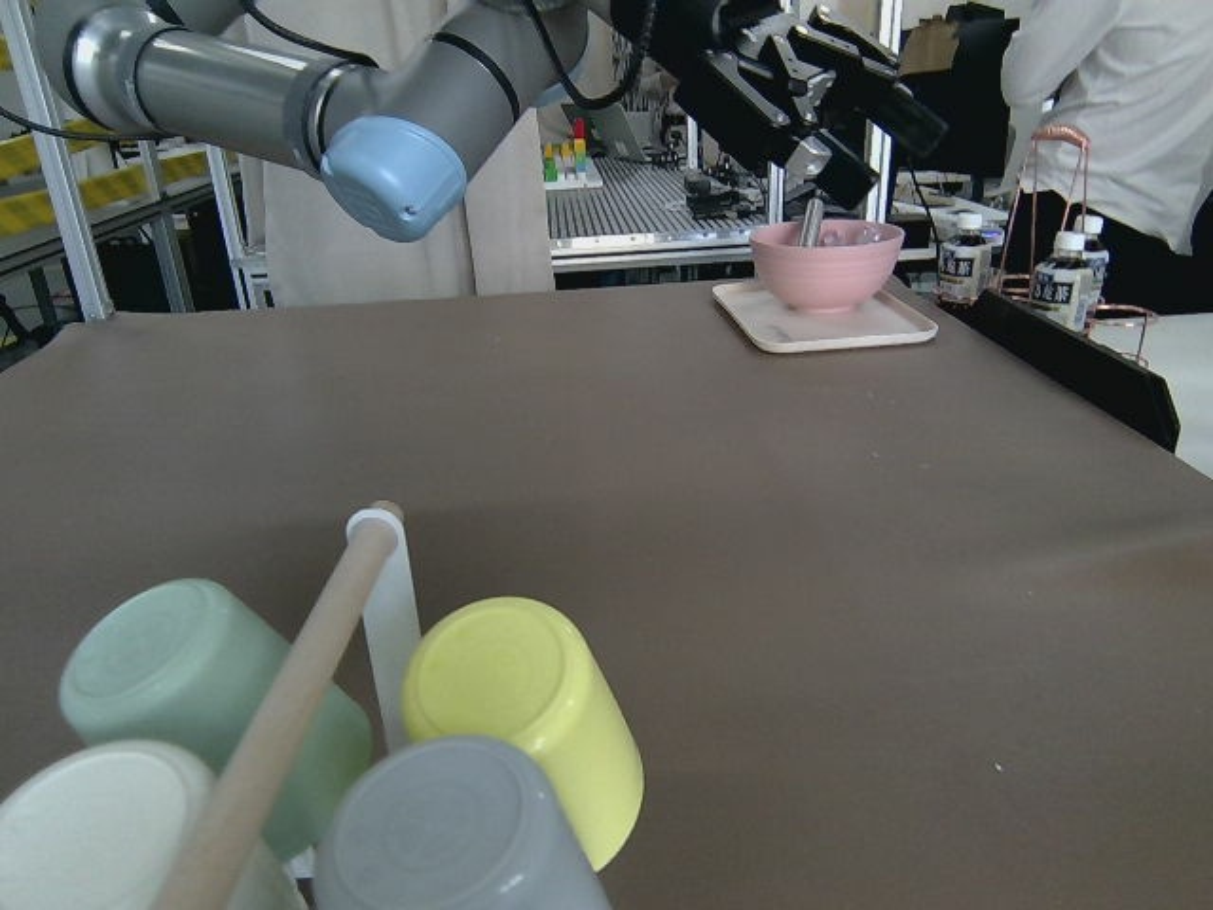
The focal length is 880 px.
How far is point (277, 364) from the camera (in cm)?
107.4
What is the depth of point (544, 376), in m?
0.979
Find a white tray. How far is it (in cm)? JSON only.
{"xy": [882, 321], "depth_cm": 110.5}
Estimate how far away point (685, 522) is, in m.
0.658
